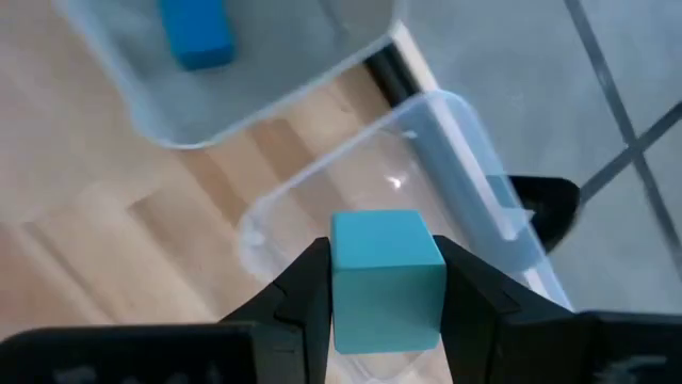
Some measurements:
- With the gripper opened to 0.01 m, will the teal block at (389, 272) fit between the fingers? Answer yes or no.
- No
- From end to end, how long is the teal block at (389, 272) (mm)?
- 41 mm
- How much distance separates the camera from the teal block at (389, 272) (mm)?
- 84 mm
